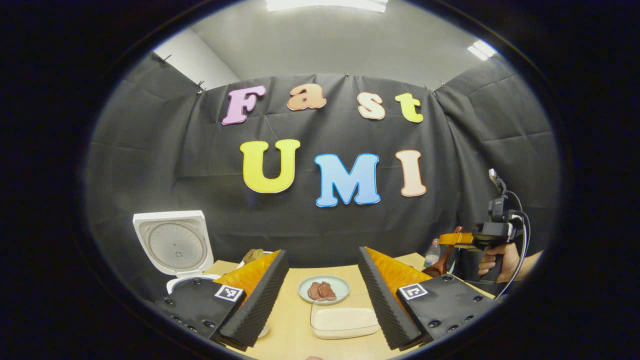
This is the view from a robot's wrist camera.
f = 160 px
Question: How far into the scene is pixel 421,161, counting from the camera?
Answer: I'd estimate 85.4 centimetres.

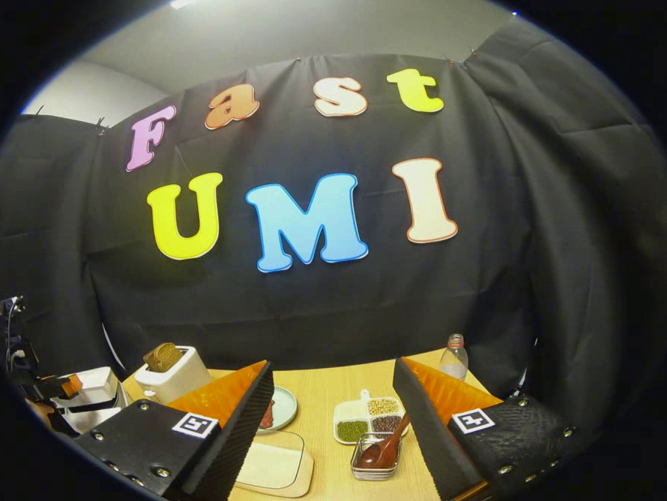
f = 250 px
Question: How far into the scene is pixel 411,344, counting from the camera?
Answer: I'd estimate 73.3 centimetres.

